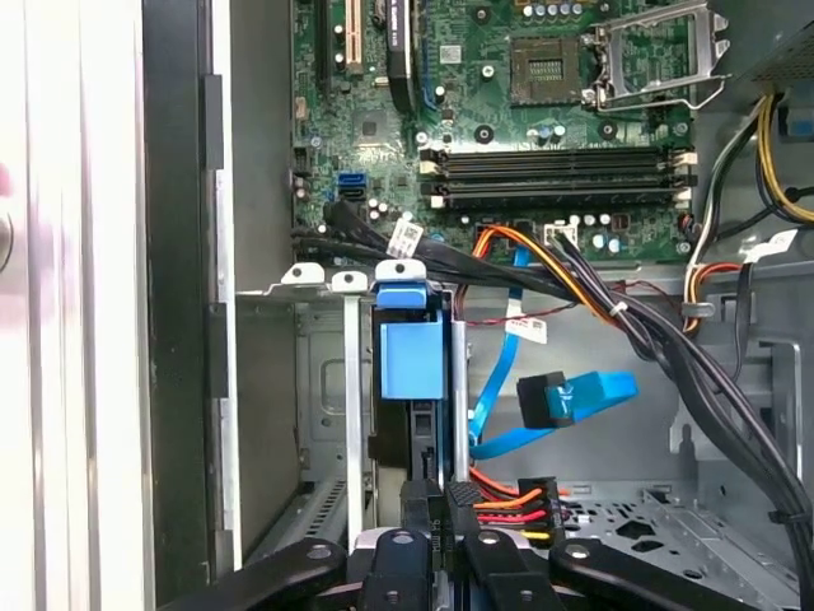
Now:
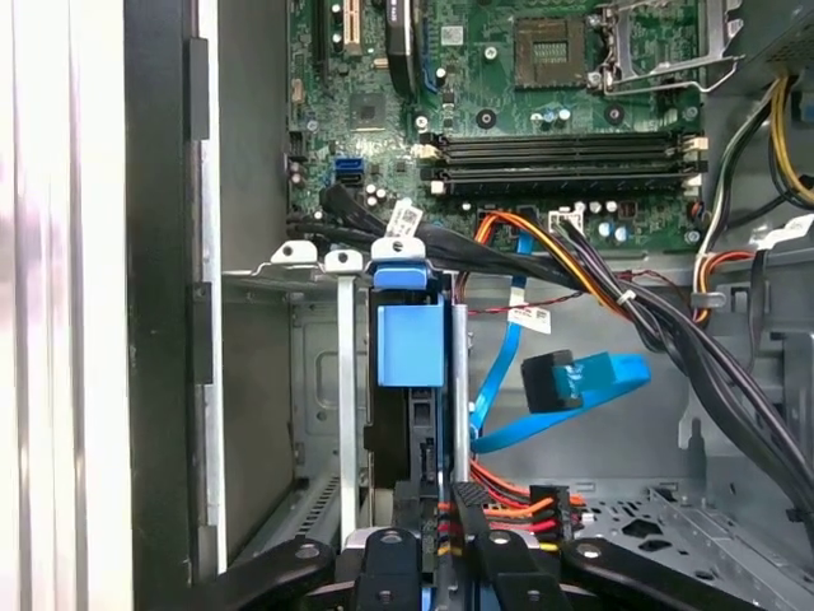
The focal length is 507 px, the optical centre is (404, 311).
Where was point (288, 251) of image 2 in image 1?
[297, 272]
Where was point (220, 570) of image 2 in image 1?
[235, 571]
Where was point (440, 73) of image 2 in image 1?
[439, 91]
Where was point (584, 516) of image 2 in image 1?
[580, 517]
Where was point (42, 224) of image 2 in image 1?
[55, 237]
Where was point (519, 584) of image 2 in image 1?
[511, 585]
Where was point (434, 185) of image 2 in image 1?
[434, 199]
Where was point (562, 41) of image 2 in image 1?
[557, 59]
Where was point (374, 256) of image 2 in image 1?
[378, 277]
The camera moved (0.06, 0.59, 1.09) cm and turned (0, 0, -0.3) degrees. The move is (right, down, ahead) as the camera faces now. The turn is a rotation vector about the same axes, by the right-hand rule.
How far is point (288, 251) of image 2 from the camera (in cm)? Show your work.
Same point in image 1: (297, 272)
Lens distortion: small
With the camera's turn undone = (297, 272) rotated by (0, 0, 0.3) degrees = (297, 271)
Shift in y = 271 - 251 = 20 px
Pixels from centre = 271 - 311 = -40 px
Depth = (focal length * move down - pixels from centre * move ahead) / shift = (507 * 0.59 - (-40) * 1.09) / 20 = (299.13 - (-43.6)) / 20 = 342.73 / 20 = 17.1 cm
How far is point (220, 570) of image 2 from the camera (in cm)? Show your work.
Same point in image 1: (235, 571)
Lens distortion: small
With the camera's turn undone = (235, 571) rotated by (0, 0, 0.3) degrees = (234, 570)
Shift in x = 234 - 220 = 14 px
Pixels from centre = 234 - 404 = -170 px
Depth = (focal length * move right - pixels from centre * move ahead) / shift = (507 * 0.06 - (-170) * 1.09) / 14 = (30.42 - (-185.3)) / 14 = 215.72 / 14 = 15.4 cm
